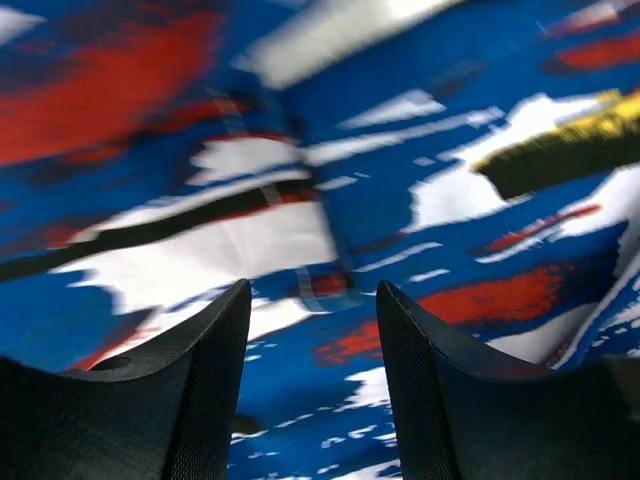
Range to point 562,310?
17.6 centimetres
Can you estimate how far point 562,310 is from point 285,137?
14.5 centimetres
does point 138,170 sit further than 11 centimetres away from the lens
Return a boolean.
true
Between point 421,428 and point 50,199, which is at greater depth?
point 50,199
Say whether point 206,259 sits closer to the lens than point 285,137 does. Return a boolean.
false
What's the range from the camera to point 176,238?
15.1 centimetres
